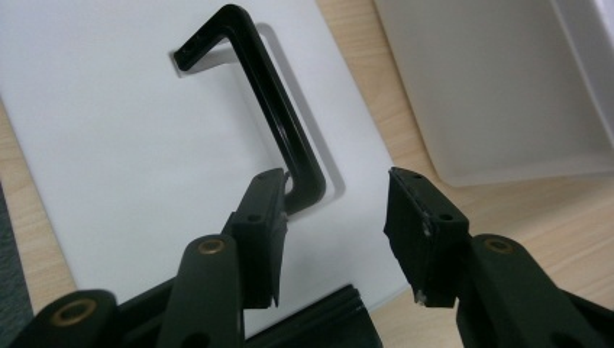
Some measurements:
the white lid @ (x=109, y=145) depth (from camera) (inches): 6.4
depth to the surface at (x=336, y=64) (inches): 7.5
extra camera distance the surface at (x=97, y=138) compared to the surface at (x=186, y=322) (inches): 4.4
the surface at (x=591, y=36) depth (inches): 3.7
